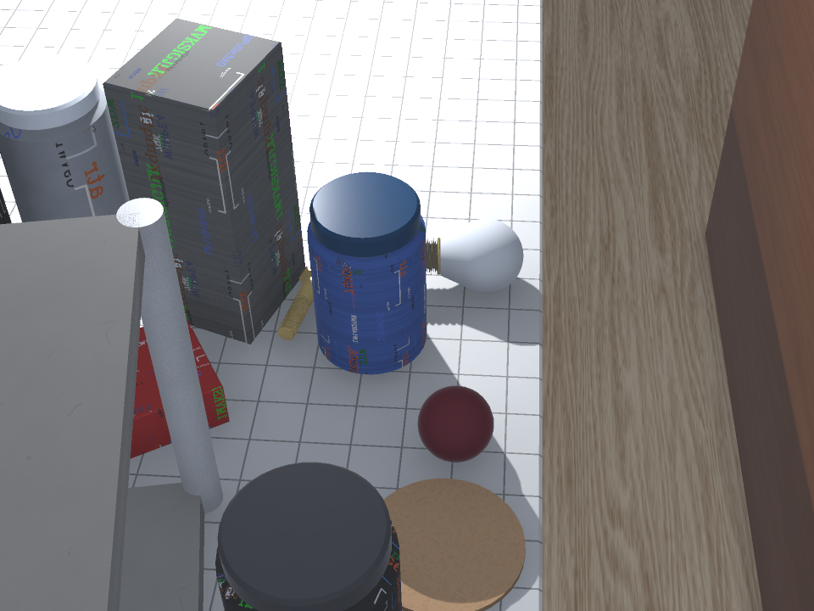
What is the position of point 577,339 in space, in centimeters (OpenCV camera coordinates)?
(24.7, 4.9, 171.6)

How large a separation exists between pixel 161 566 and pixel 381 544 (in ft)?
0.585

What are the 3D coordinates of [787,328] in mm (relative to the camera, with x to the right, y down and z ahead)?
(429, 26, 1329)

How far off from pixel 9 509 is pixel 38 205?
401 mm

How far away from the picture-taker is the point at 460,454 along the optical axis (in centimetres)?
67.8

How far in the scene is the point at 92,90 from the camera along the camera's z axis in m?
0.752

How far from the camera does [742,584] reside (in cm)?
141.4

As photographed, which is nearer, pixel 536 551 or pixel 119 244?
pixel 119 244

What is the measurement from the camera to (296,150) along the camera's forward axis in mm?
929

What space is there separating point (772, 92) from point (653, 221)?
1.556 ft

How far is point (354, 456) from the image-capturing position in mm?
705

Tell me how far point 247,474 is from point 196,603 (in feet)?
0.329

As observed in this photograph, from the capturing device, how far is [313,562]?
1.642ft

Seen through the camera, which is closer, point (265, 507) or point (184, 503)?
point (265, 507)

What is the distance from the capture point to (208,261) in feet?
2.414

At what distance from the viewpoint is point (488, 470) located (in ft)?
2.284

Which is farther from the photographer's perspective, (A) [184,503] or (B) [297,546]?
(A) [184,503]
